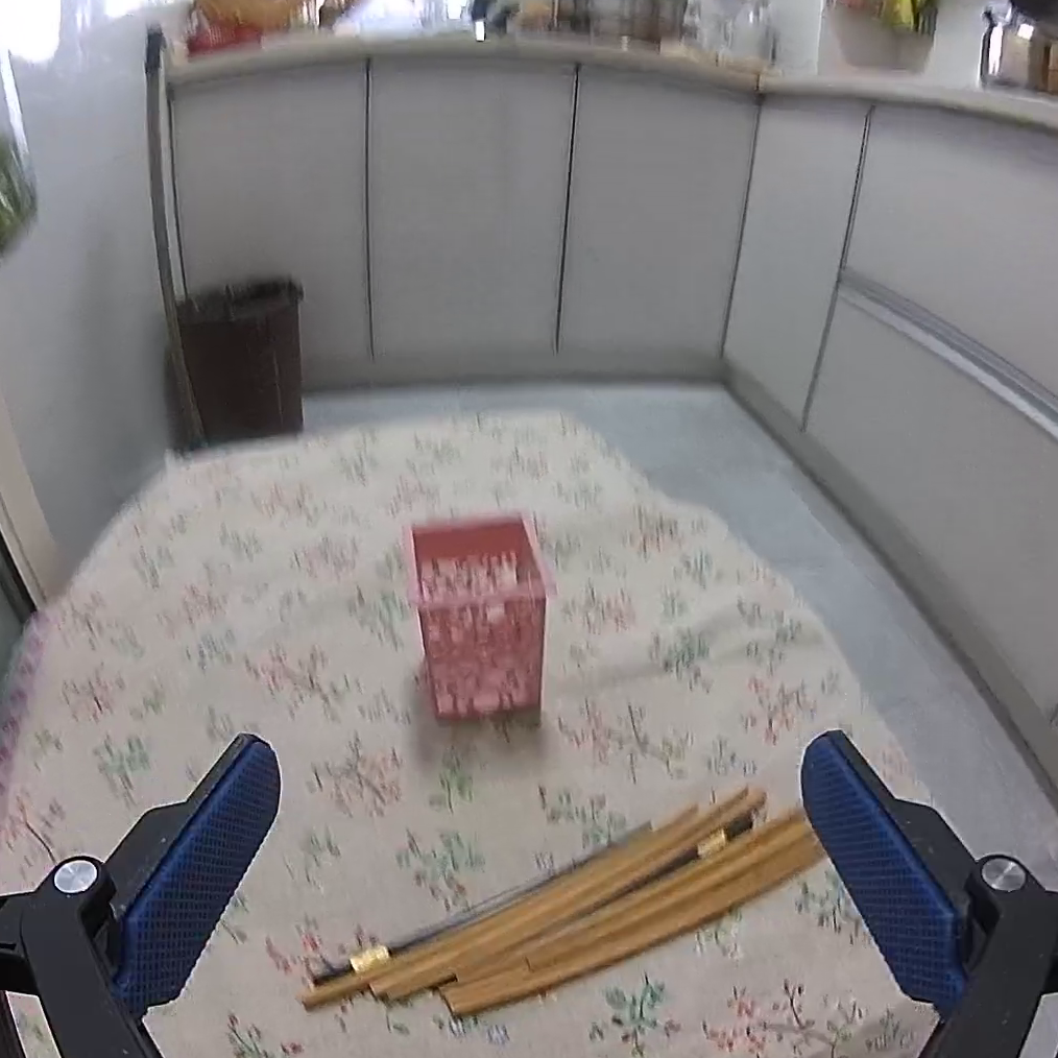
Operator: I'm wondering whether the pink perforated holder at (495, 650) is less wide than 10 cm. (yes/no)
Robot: yes
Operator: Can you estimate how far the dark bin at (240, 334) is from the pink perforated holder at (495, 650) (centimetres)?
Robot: around 89.1 cm
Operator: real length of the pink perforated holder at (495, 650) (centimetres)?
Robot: around 12.0 cm
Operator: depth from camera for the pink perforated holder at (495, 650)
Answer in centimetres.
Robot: around 36.1 cm
